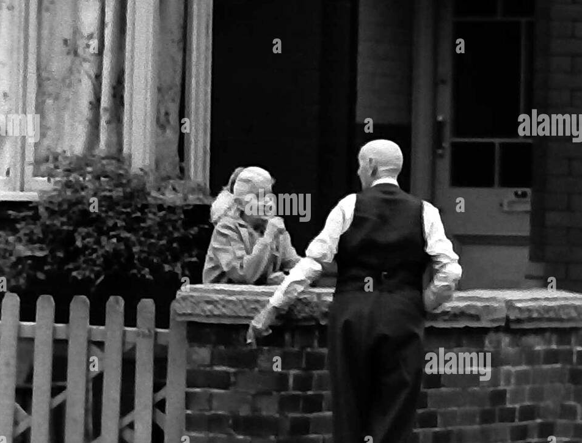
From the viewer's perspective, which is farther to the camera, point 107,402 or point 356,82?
point 356,82

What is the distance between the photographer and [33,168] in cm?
2084

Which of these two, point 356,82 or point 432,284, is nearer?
point 432,284

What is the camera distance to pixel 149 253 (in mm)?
20091

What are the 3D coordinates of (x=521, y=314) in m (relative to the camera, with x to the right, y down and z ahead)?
(1.19, 0.48, 18.78)

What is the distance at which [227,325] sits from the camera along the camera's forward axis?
16888mm

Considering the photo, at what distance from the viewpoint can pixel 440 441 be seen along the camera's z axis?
18.1 meters

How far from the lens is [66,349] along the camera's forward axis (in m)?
18.5

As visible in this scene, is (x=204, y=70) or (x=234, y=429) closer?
(x=234, y=429)

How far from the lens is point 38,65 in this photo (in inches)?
824

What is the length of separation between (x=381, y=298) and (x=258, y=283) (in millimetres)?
2416

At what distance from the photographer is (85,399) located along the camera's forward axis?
1701 centimetres

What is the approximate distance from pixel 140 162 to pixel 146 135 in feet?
0.58

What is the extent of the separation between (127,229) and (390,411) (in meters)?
4.48

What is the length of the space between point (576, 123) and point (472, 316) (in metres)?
1.98

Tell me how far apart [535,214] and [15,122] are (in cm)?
306

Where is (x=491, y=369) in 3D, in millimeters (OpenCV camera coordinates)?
(1024, 755, 18595)

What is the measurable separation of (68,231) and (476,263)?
4.63 m

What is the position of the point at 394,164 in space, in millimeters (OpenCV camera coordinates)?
(458, -252, 16143)

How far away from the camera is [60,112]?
2098 cm

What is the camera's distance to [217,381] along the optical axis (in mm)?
16918
